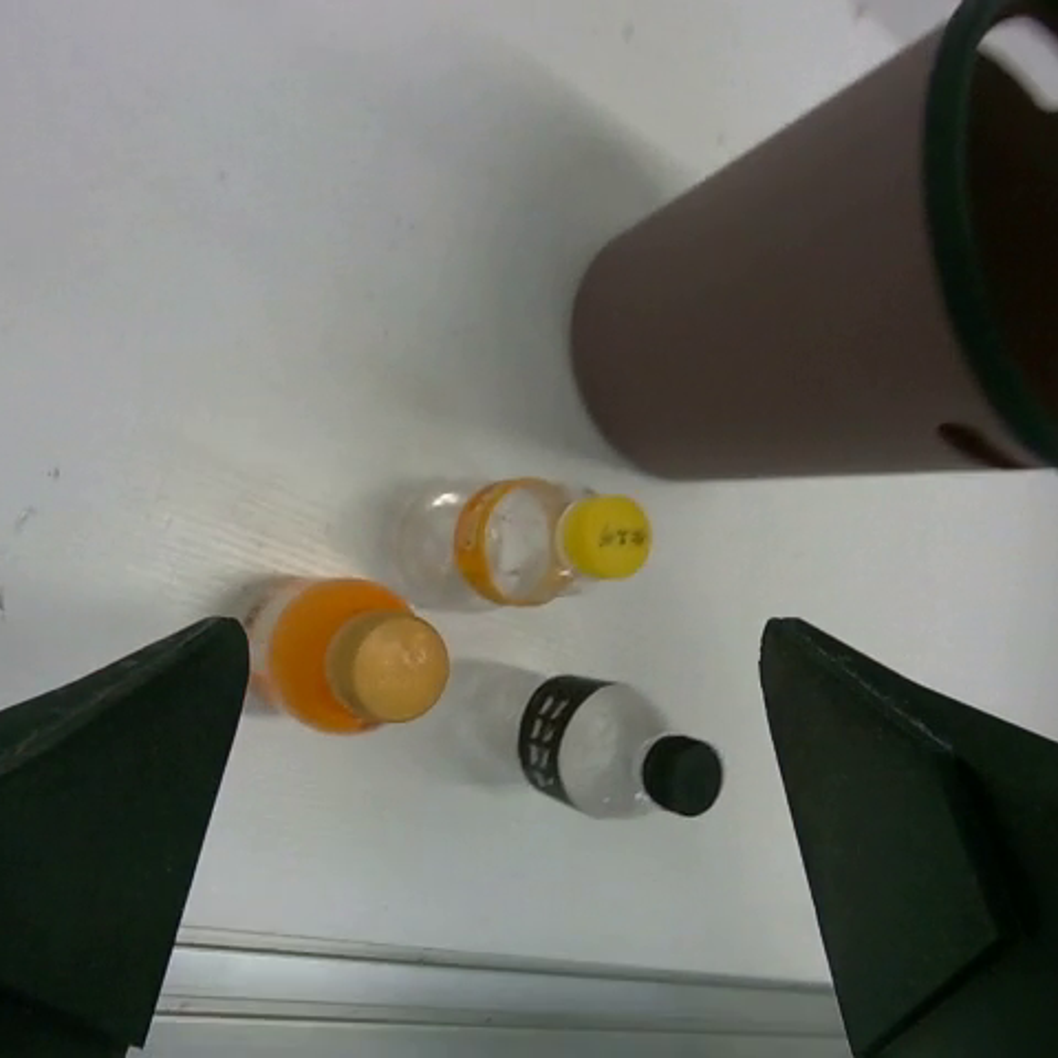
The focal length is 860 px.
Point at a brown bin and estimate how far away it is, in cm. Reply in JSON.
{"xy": [929, 281], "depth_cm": 28.6}
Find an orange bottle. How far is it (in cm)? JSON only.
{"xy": [344, 660], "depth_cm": 29.5}
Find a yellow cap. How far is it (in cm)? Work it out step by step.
Location: (605, 530)
Opposite edges: (560, 537), (651, 537)
Size in the image = 651 - 560 = 91 px
True size ~ 3.5 cm
Depth = focal length * true size / size in the image = 860 * 3.5 / 91 = 33.1 cm
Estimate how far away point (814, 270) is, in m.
0.33
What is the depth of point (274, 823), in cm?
39.0
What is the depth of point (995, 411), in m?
0.30
